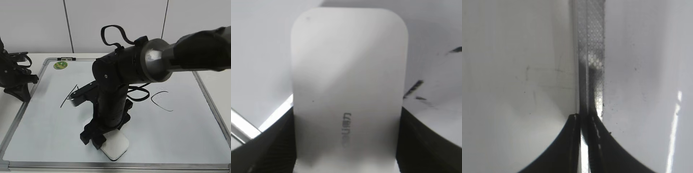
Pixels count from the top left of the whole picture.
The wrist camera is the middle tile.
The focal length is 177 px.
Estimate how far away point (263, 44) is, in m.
0.132
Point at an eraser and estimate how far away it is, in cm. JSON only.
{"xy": [346, 72], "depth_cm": 9.4}
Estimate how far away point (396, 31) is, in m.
0.089
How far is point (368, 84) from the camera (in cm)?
9.5
